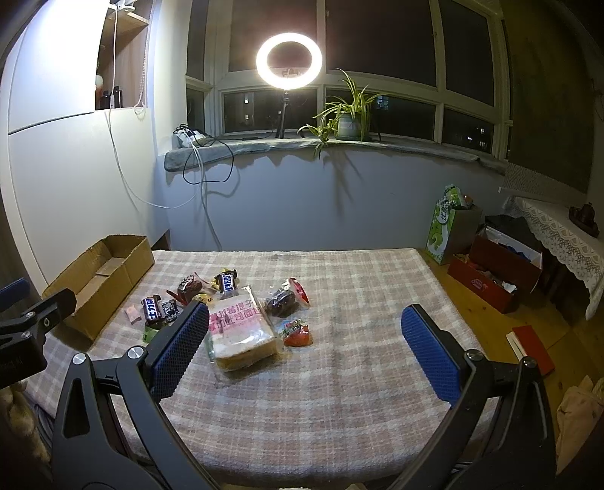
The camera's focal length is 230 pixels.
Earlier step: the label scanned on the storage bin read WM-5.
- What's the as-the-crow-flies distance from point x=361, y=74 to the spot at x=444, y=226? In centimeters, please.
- Looks like 108.3 cm.
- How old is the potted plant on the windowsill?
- Can't tell from the photo.
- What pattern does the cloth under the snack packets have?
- The cloth has a checked, plaid-like pattern.
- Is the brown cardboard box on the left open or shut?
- The brown cardboard box is open at the top.
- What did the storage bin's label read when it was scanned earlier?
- WM-5
